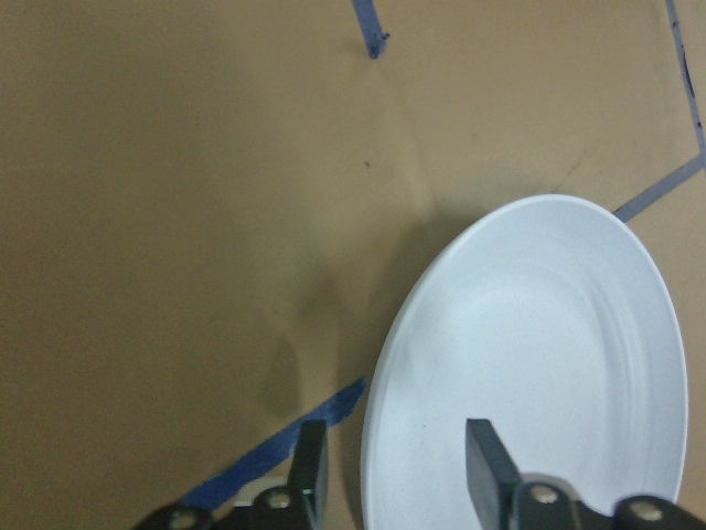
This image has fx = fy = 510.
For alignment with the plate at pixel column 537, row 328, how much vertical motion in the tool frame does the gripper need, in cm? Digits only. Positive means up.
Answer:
1.9
